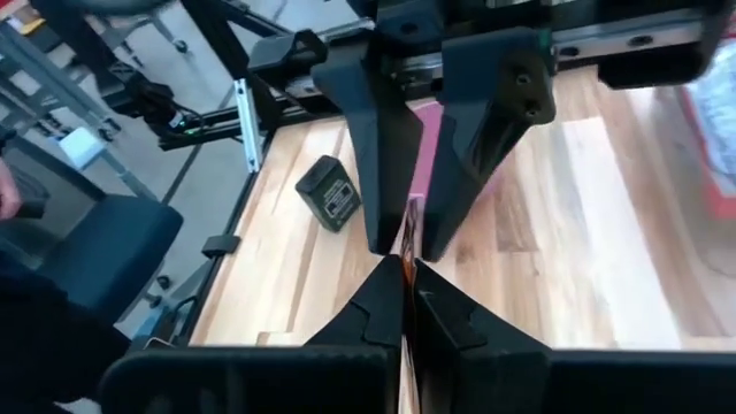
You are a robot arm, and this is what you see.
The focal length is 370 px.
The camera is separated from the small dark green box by forty-four centimetres.
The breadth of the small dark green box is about six centimetres.
